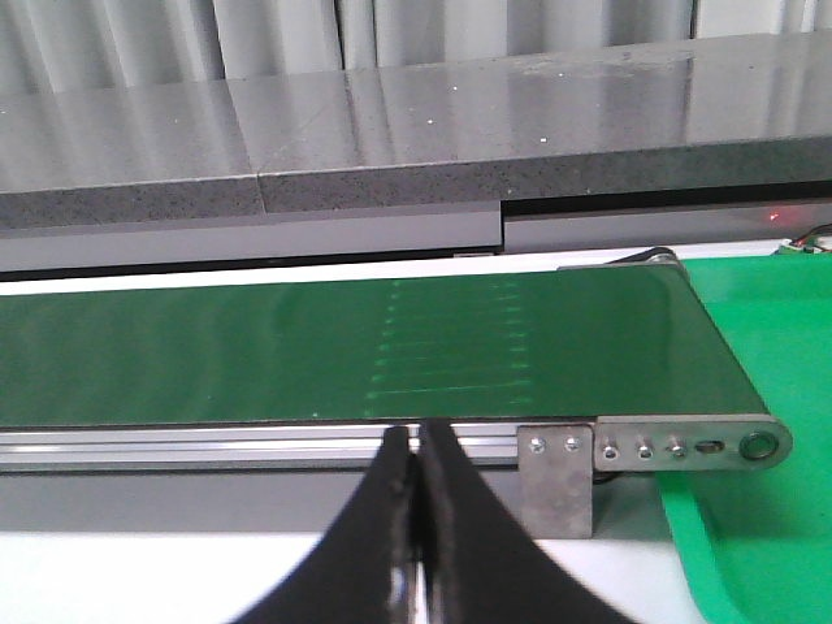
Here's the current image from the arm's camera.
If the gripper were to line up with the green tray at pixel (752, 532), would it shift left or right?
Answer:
Relative to the gripper, the green tray at pixel (752, 532) is on the right.
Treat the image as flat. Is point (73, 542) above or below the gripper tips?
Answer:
In the image, point (73, 542) is below the gripper tips.
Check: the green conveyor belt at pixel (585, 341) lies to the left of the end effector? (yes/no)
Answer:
No.
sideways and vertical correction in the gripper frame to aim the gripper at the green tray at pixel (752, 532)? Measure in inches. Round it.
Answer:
The in-plane displacement from the gripper axis to the green tray at pixel (752, 532) amounts to 6 inches to the right and 5 inches down.
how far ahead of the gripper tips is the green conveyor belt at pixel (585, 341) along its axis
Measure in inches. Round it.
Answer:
Along the gripper's pointing direction, the green conveyor belt at pixel (585, 341) lies ahead of the fingertips by 8 inches.
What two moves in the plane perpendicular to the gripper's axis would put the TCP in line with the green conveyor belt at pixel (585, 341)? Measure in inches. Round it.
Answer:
Aligning the claw with the green conveyor belt at pixel (585, 341) in the end effector's frame takes 4 inches to the right and 3 inches down.
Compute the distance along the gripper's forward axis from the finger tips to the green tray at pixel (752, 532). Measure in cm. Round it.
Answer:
Only counting the approach direction, the green tray at pixel (752, 532) is forward of the fingertip plane by 14 centimetres.
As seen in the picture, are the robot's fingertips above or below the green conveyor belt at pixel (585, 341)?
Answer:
In the picture, the robot's fingertips are below the green conveyor belt at pixel (585, 341).
